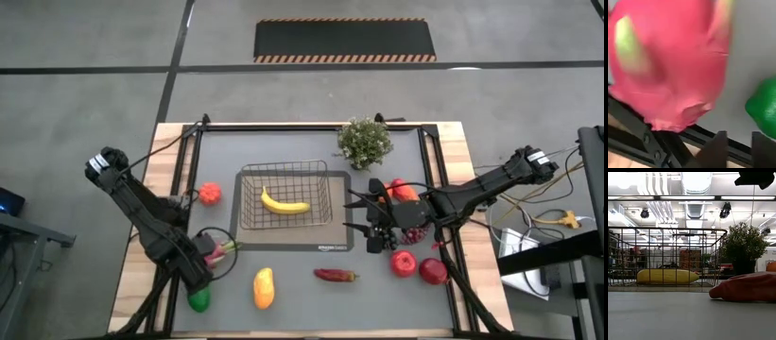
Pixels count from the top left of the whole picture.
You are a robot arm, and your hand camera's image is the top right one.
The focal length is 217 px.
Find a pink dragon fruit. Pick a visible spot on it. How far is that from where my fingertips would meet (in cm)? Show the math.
Where the fingertips would meet: at (739, 140), depth ≈ 11.0 cm
Pink dragon fruit: at (668, 54), depth ≈ 12.6 cm
Forward = object depth - fingertip depth = 12.6 - 11.0 = 1.6 cm
Right of the fingertips ≈ -4.0 cm
Down from the fingertips ≈ -4.7 cm
Straight-line distance = √(forward² + right² + down²) = √(1.6² + (-4.0)² + (-4.7)²) = 6.4 cm
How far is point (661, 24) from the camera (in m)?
0.12
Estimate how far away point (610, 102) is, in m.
0.21
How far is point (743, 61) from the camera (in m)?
0.21
